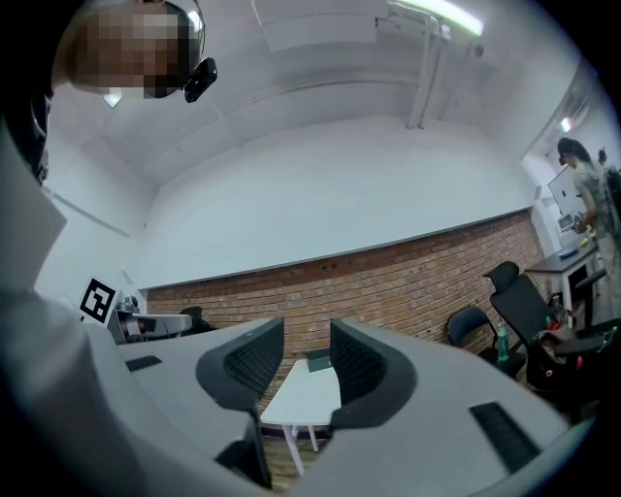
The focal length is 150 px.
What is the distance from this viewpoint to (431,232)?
0.931m

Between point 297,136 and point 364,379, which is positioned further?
point 297,136

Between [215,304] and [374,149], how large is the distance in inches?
83.78

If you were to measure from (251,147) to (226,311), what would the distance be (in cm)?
183.7

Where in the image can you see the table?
[306,392]

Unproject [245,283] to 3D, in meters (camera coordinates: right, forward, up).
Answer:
(-0.548, 1.158, -0.313)

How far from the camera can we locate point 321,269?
1106 millimetres

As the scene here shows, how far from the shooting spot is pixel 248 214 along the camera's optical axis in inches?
46.68

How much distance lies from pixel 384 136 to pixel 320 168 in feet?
3.079

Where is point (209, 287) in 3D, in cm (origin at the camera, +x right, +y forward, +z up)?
(-94.8, 119.4, -38.6)

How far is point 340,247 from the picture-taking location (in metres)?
0.991

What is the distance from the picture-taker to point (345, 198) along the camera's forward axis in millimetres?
1110

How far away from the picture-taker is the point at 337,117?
152.5 cm

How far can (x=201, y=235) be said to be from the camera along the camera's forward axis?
1.200 meters

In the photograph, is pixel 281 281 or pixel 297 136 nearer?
pixel 281 281

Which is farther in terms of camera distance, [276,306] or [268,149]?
[268,149]

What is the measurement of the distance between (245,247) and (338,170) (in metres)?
1.038

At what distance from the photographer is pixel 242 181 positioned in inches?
52.67
